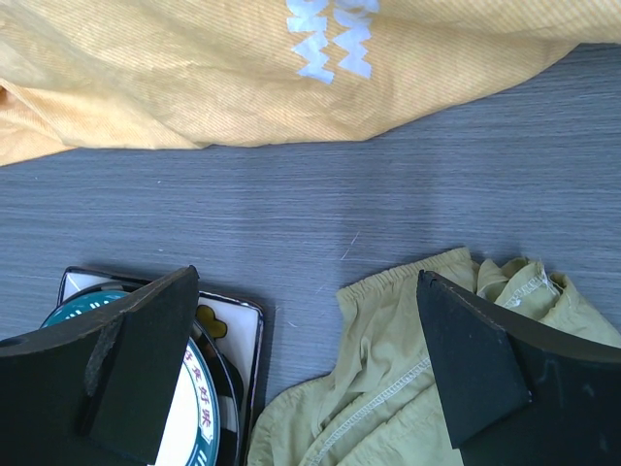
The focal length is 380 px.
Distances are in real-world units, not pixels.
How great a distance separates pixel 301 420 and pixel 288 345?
5.9 cm

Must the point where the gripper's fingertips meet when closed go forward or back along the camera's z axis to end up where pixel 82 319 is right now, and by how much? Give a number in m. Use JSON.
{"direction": "back", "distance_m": 0.058}

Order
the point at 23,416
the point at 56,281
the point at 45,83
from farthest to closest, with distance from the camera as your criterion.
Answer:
the point at 56,281, the point at 45,83, the point at 23,416

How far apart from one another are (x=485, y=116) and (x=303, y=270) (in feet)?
0.60

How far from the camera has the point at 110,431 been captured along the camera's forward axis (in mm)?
86

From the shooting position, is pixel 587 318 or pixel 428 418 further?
pixel 428 418

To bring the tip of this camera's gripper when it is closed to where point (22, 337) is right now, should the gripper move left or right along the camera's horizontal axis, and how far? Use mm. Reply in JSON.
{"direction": "left", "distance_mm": 57}

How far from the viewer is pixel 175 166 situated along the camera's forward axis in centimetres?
35.2

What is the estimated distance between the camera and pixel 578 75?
265 millimetres

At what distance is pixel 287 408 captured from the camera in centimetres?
30.3

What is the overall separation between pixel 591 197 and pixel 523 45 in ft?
0.37

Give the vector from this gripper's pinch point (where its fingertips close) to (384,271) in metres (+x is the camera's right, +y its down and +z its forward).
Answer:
(0.057, 0.011, 0.134)

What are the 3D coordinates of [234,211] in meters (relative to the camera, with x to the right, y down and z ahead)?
(-0.068, -0.019, 0.333)

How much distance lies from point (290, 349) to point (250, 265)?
0.08 meters

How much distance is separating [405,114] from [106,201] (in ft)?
0.96

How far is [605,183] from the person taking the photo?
25.8 cm

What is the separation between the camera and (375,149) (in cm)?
30.2

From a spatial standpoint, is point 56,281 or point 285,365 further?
point 56,281

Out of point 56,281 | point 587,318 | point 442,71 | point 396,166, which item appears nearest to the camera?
point 587,318

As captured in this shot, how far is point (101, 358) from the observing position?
0.270 ft

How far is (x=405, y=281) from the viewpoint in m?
0.27

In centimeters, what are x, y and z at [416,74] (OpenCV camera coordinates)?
(7.1, -10.7, 25.6)

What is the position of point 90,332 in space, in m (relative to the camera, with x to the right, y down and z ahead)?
(-0.048, 0.022, 0.082)

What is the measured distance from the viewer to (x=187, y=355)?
29.9 centimetres

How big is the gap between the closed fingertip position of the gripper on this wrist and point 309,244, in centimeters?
16.4

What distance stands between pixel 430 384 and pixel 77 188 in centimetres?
37.3
